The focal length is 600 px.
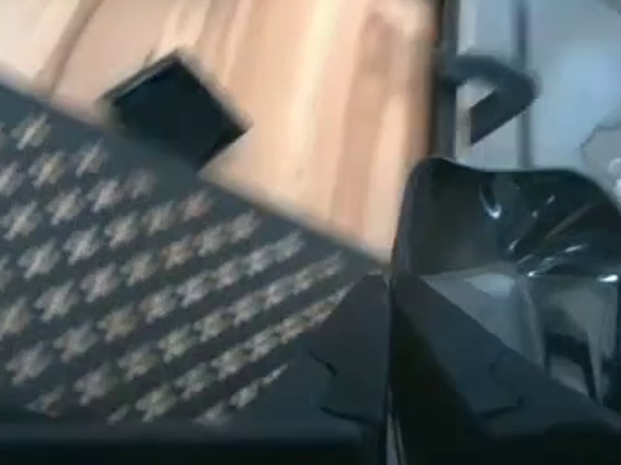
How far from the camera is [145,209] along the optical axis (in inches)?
6.68

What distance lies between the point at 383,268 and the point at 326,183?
0.18m

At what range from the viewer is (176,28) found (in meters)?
0.36

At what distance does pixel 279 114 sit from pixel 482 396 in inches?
13.17

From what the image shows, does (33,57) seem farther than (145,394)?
Yes

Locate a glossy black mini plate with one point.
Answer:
(522, 260)

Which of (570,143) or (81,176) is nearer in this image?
(81,176)

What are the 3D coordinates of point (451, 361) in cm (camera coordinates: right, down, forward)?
(1.7, 1.5, 7.2)

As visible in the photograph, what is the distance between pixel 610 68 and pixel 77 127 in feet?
8.85

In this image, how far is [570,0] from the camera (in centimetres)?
245.3

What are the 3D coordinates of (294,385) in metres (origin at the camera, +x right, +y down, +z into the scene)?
(-0.002, 0.017, 0.066)

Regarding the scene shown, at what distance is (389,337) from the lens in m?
0.08

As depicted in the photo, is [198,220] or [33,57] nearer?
[198,220]

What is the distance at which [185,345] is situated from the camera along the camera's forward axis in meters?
0.16

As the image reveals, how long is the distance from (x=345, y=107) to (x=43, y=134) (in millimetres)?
278

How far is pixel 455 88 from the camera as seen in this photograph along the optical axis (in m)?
0.46

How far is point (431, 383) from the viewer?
7.6 centimetres

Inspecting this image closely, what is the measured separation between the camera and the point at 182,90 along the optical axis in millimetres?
340
